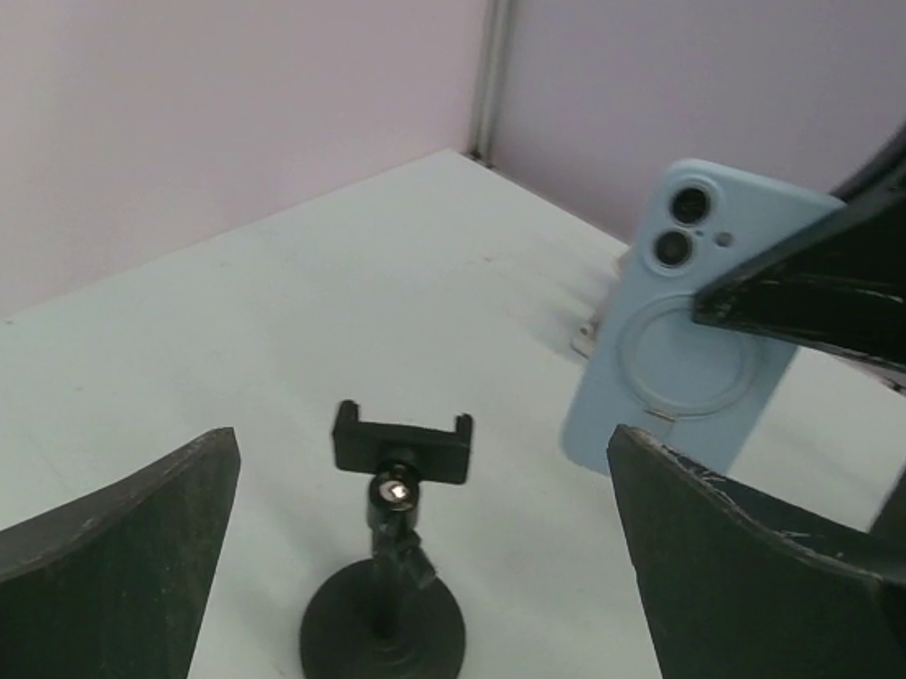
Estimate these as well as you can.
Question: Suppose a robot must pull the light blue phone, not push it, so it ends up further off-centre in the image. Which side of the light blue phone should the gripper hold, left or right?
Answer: right

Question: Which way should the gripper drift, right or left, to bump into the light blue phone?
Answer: right

